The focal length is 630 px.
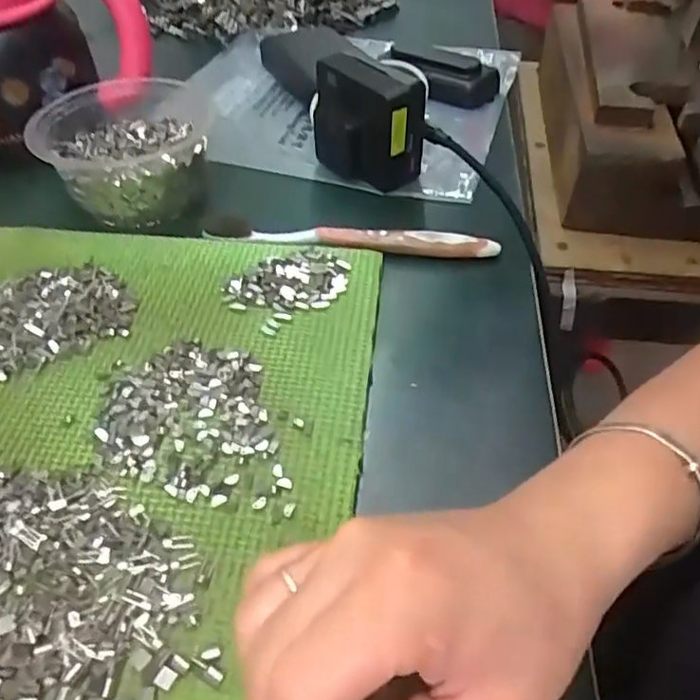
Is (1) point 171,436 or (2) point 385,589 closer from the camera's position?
(2) point 385,589

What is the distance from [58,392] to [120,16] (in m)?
0.287

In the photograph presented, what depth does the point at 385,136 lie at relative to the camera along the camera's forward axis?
0.414m

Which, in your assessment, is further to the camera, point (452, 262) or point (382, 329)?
point (452, 262)

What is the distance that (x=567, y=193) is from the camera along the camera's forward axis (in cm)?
41.3

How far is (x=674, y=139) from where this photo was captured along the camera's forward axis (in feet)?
1.292

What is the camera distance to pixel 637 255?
0.413m

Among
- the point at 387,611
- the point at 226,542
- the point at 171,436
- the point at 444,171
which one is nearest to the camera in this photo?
the point at 387,611

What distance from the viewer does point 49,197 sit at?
469mm

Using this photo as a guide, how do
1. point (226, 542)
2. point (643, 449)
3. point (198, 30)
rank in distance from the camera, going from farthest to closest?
point (198, 30), point (226, 542), point (643, 449)

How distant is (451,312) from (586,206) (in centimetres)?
13.0

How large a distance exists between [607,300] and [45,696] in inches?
14.40

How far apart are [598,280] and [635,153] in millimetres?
80

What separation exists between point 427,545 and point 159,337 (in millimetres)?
217

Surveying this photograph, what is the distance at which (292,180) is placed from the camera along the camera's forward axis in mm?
465

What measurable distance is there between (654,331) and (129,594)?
35.9 centimetres

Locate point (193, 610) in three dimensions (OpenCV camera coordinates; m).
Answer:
(-0.058, 0.097, 0.236)

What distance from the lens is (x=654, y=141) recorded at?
1.297 ft

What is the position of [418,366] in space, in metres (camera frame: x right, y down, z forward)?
(0.037, 0.009, 0.337)

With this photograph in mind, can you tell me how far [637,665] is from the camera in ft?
0.598

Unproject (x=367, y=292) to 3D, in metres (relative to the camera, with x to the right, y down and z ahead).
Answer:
(0.010, -0.033, 0.360)

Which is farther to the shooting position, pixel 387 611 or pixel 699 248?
pixel 699 248

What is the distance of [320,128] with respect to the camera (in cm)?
44.5
